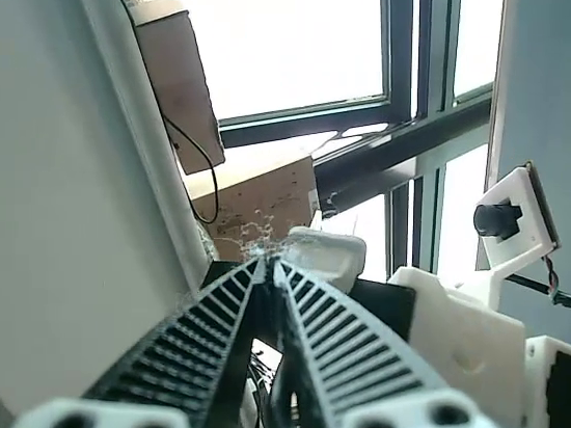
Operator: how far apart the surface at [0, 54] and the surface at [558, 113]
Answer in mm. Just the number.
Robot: 937
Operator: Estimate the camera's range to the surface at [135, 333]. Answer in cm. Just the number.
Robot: 62.2
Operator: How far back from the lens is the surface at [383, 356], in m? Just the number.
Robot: 0.091
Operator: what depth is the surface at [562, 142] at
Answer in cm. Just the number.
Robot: 95.5
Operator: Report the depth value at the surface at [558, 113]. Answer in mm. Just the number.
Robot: 915
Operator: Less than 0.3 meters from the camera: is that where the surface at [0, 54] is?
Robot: no
